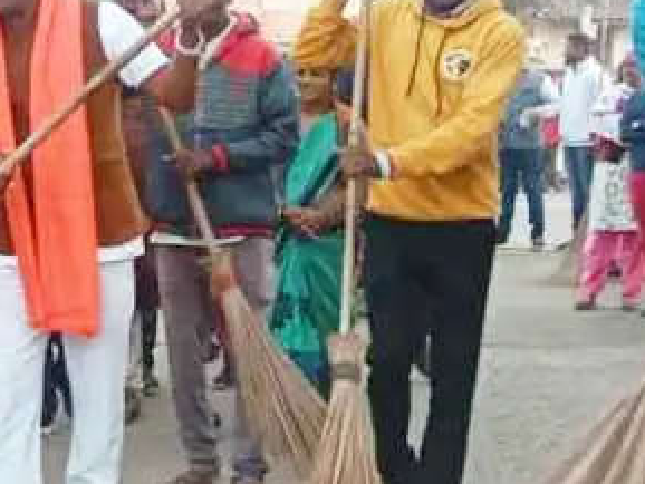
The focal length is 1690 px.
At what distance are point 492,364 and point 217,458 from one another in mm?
2796

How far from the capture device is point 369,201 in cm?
439

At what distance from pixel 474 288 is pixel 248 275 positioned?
42.8 inches

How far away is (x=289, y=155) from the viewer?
5257 millimetres

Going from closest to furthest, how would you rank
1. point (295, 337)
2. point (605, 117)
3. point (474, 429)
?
1. point (295, 337)
2. point (474, 429)
3. point (605, 117)

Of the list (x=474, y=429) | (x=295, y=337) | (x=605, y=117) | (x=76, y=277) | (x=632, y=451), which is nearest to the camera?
(x=632, y=451)

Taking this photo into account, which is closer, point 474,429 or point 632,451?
point 632,451

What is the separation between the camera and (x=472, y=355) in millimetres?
4322

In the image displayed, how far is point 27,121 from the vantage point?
4.12m

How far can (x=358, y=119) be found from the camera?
4.21 m

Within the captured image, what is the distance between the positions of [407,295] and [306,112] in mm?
1272

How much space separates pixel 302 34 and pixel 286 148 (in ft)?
2.51

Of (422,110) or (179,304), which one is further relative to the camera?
(179,304)

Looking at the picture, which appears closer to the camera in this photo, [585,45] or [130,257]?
[130,257]

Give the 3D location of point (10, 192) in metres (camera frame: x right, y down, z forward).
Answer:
(-0.75, -0.12, 4.06)

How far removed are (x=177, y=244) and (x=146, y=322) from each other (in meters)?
1.94

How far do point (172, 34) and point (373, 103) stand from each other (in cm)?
104

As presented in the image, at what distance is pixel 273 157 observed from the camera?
17.0 ft

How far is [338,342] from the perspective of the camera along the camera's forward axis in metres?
4.17

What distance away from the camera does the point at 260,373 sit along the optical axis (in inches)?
187

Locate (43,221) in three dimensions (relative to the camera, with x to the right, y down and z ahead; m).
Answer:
(-0.67, -0.05, 4.06)

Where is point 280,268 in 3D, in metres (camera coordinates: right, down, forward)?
(-0.13, 0.08, 5.26)

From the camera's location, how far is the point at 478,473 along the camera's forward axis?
217 inches
